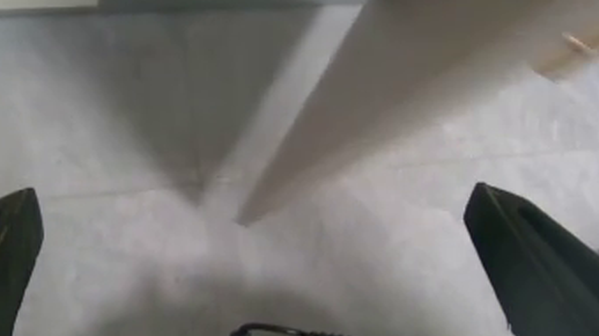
Compute the norm of the vector from the spot at column 217, row 32 to the spot at column 50, row 76. (Unit: m) Reply in plain English.
Answer: Straight-line distance, the spot at column 217, row 32 to the spot at column 50, row 76: 0.262m.
Under 0.3m from the camera, the spot at column 199, row 243? Return a boolean.
Answer: False
From the camera, how far is the spot at column 268, row 25 in m? Use a full sentence.
Answer: The image puts the spot at column 268, row 25 at a depth of 0.941m.
How far from the camera would you say the spot at column 217, row 32 is in m? Use a full sentence.
Answer: From the lens, the spot at column 217, row 32 is about 0.908m away.
